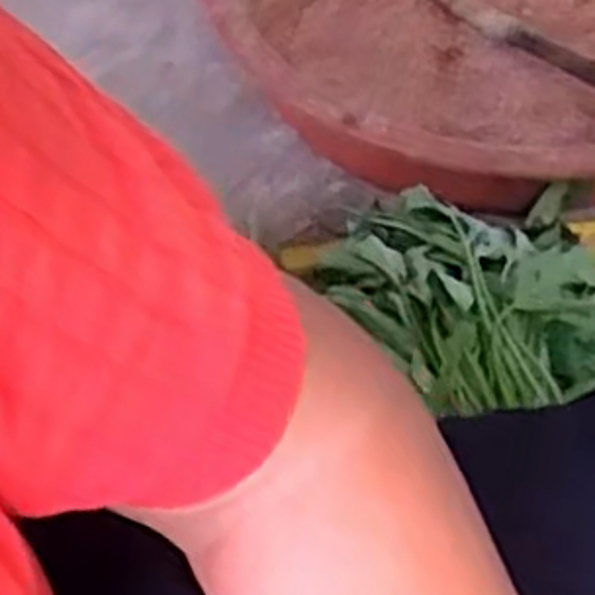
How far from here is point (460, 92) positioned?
125.7cm

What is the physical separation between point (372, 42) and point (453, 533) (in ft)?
3.411

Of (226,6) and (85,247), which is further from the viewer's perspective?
(226,6)

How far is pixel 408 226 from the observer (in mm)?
914

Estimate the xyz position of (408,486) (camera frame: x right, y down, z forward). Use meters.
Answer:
(0.033, 0.056, 0.352)

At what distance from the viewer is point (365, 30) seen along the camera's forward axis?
133.0cm

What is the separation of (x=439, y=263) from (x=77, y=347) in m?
0.643

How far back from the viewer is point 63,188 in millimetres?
262

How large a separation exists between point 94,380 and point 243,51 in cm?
86.0

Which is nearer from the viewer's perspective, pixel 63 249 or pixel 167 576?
pixel 63 249

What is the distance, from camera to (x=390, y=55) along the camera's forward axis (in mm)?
1303

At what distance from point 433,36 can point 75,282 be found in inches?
43.50

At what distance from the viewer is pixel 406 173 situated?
3.386ft

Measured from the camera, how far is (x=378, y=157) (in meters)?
1.045

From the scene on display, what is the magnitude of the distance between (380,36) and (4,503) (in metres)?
1.127

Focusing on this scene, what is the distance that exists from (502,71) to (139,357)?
1070mm

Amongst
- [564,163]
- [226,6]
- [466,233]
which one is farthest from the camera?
[226,6]

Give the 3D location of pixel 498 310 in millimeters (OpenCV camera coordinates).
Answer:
(147, 9, 854)

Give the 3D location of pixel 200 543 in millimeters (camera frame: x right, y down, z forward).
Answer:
(-30, 77, 368)

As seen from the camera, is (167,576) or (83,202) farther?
(167,576)

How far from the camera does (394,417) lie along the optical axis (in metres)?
0.357

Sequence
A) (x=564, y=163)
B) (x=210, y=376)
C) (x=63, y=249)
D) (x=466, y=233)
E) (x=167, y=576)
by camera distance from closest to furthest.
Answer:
(x=63, y=249)
(x=210, y=376)
(x=167, y=576)
(x=466, y=233)
(x=564, y=163)

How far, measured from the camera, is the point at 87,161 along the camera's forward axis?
27.4 cm
